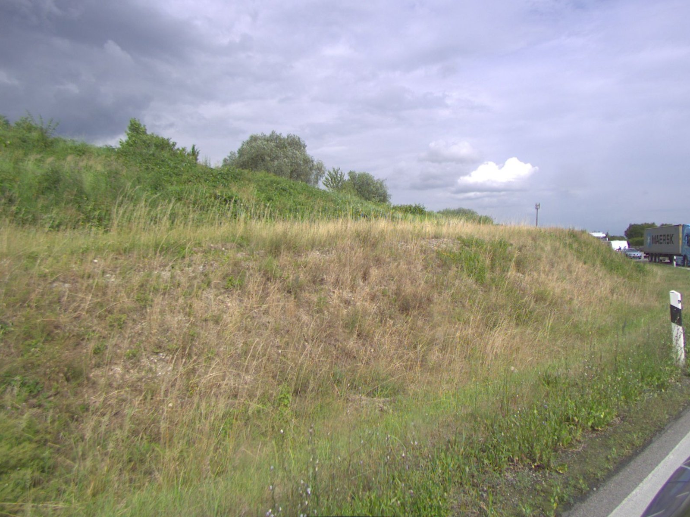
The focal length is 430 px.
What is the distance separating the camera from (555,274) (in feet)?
46.4

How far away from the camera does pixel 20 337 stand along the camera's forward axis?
180 inches

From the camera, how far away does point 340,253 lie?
879 centimetres

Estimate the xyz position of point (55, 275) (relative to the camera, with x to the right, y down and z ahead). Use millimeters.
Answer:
(-3685, 214, 5514)

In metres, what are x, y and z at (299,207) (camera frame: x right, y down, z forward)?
(-1.83, -2.01, 17.26)

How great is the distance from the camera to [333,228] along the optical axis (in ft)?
34.5

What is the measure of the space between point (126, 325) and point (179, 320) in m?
0.62

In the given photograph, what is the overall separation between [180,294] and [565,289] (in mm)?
11214

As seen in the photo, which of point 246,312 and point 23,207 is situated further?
point 23,207

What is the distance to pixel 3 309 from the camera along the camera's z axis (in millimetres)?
4616

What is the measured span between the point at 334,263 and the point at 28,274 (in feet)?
15.7

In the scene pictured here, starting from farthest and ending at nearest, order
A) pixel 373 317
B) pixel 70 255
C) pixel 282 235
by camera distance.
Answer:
pixel 282 235 → pixel 373 317 → pixel 70 255

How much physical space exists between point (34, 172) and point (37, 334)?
33.3ft

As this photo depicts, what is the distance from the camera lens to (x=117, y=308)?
17.9ft

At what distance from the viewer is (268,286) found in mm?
6917

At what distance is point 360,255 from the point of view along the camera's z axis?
30.1 ft

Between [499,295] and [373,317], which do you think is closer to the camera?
[373,317]

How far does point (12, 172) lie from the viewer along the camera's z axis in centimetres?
1211

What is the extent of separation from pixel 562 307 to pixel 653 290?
354 inches

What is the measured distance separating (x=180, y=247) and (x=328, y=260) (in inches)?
108

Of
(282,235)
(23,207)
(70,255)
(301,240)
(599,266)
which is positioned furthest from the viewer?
(599,266)

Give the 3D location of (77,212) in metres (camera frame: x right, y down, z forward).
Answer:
(-6.59, -1.10, 10.64)

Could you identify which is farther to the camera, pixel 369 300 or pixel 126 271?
pixel 369 300
